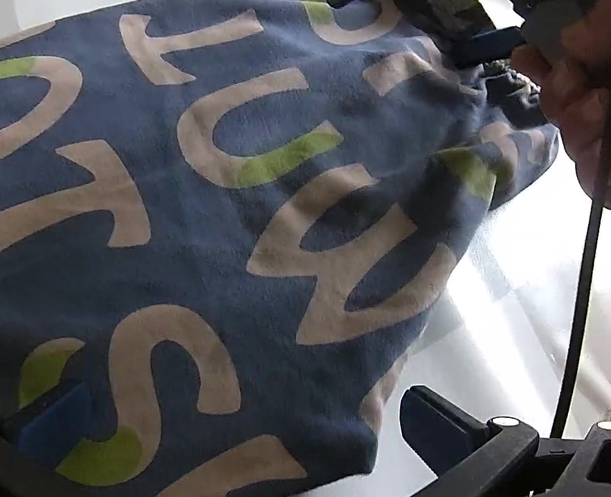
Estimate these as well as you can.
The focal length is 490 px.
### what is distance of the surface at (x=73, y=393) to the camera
118 mm

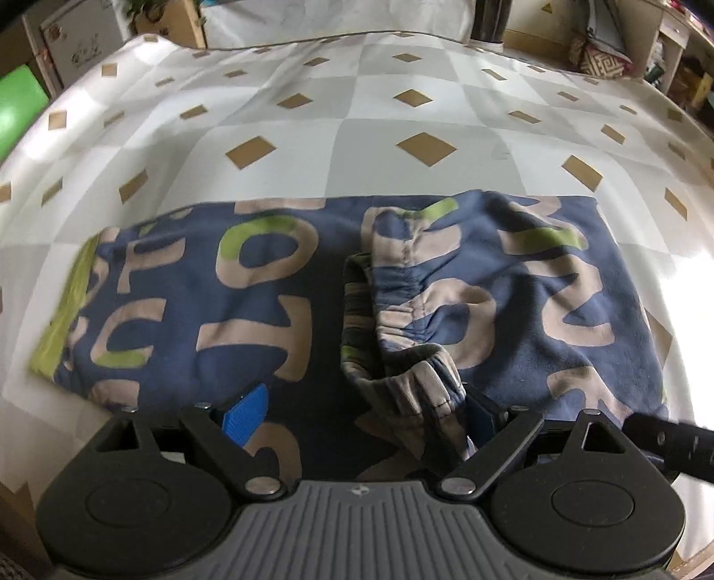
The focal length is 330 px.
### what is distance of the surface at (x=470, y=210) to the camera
203 mm

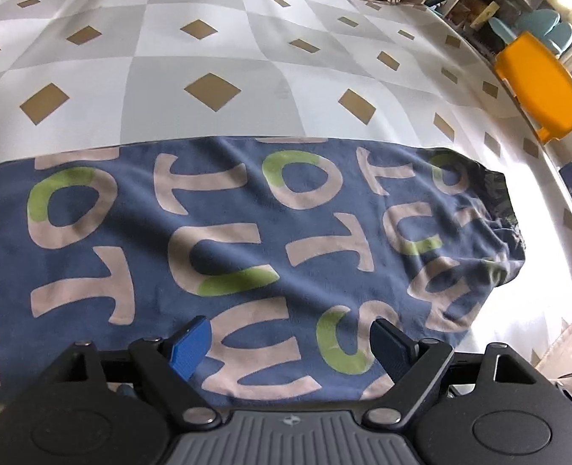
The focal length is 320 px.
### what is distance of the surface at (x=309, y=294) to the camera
223 mm

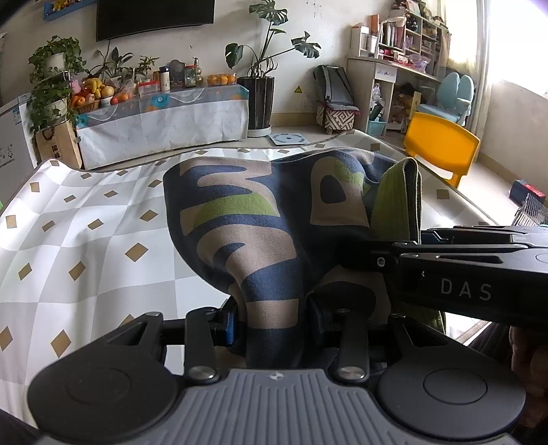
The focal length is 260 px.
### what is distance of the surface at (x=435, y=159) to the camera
770 mm

